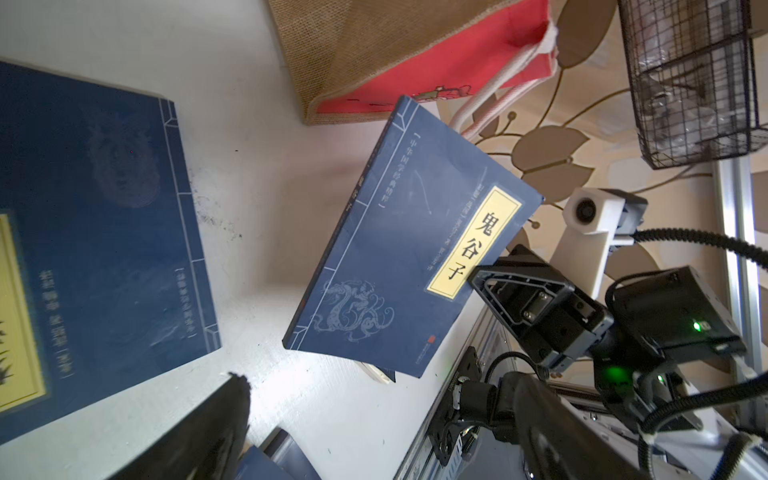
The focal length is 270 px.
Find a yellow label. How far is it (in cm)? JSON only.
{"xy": [494, 214], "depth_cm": 22.1}
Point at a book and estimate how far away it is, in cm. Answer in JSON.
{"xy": [436, 212], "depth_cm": 20.5}
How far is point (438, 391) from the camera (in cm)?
44.5
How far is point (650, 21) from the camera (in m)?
0.332
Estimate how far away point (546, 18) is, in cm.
20.1
